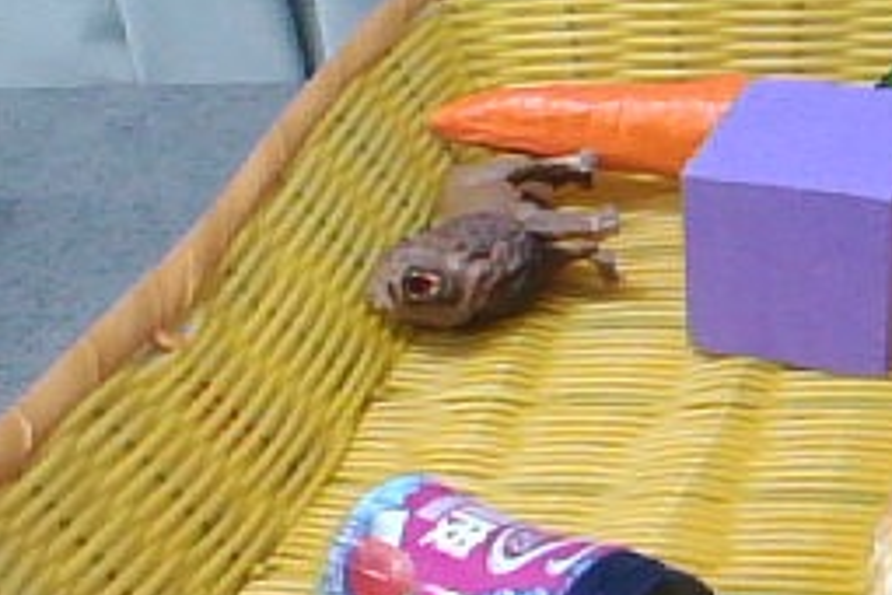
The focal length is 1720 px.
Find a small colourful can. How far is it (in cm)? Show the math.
Location: (432, 575)
Endpoints: (329, 558), (705, 587)
Size in pixels = √((705 − 329)² + (587 − 558)²) = 377 px
Physical size ≈ 8.1 cm
Depth = focal length × physical size / size in pixels = 1720 × 8.1 / 377 = 37.0 cm
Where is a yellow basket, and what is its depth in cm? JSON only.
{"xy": [113, 565], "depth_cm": 40.6}
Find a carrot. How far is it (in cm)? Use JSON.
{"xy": [641, 127], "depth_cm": 56.3}
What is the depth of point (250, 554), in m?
0.442
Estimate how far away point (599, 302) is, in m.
0.546
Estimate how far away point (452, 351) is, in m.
0.530
